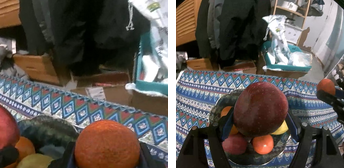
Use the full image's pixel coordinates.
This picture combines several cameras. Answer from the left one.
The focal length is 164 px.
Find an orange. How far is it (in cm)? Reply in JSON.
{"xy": [106, 151], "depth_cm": 8.9}
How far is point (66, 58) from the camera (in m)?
0.544
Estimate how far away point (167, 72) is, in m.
0.455
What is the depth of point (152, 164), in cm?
8.6
